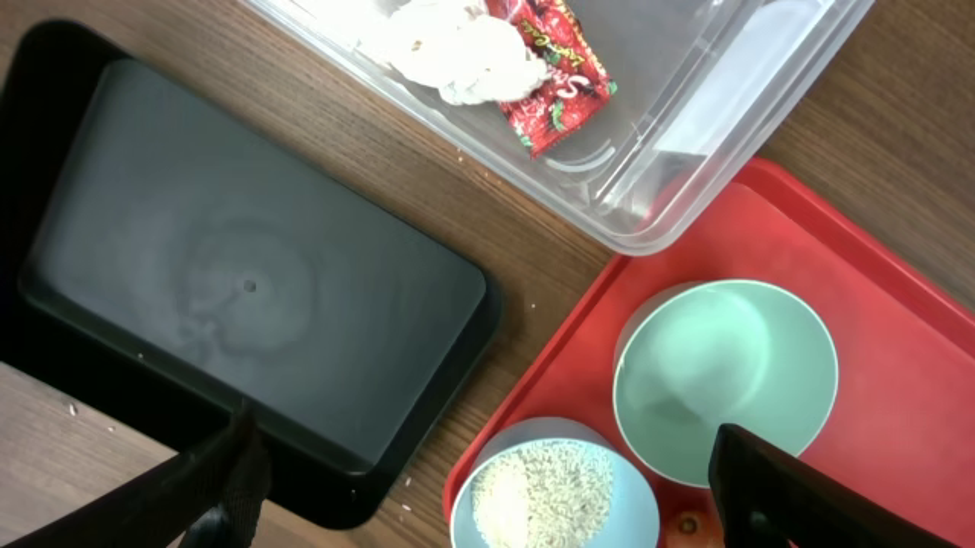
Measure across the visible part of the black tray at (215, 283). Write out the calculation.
True span ≈ 18.0 cm
Edge pixels: (117, 417), (281, 150)
Span in the image = sqrt((281 - 117)^2 + (417 - 150)^2) = 313 px
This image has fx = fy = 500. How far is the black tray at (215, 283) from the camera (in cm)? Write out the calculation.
Distance from the camera = focal length * true span / span in the image = 500 * 18.0 / 313 = 28.8 cm
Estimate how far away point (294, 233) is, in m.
0.292
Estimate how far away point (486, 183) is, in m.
0.288
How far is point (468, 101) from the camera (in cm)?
25.9
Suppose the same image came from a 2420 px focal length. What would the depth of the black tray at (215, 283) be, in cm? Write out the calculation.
Distance from the camera = focal length * true span / span in the image = 2420 * 18.0 / 313 = 139.2 cm
